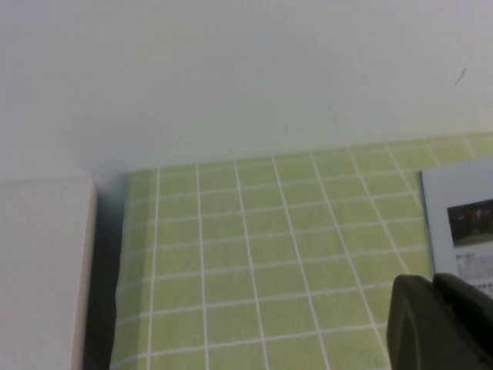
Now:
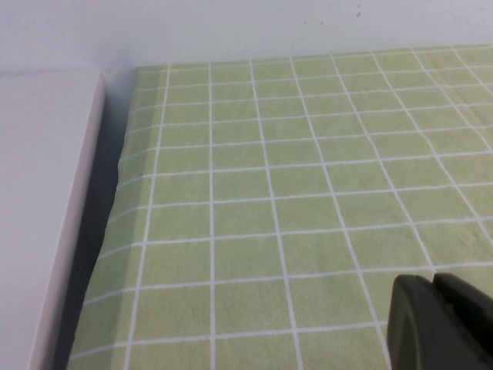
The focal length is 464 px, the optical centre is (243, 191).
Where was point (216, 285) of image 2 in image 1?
out of view
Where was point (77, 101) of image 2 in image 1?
[72, 218]
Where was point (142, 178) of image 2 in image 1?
[139, 319]
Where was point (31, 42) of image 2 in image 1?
[23, 156]
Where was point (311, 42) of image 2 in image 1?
[293, 142]
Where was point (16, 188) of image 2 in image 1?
[21, 334]
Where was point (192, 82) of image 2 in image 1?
[182, 191]
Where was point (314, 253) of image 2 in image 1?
out of view
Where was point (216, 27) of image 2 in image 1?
[202, 135]
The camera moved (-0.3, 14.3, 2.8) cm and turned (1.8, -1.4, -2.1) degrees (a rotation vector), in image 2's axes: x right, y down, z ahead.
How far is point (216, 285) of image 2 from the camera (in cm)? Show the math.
Same point in image 1: out of view, so can't triangulate
Estimated depth ≈ 31.7 cm
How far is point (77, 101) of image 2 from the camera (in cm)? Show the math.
Same point in image 1: (72, 218)
Lens distortion: small
Without the rotation = (72, 218) rotated by (-1.8, 1.4, 2.1) degrees = (83, 226)
Disparity in y = 226 - 101 = 125 px
Pixels from centre = 226 - 191 = 35 px
Depth = (focal length * move down - pixels from centre * move ahead) / disparity = (464 * 14.3 - 35 * 2.8) / 125 = (6635.2 - 98) / 125 = 6537.2 / 125 = 52.3 cm
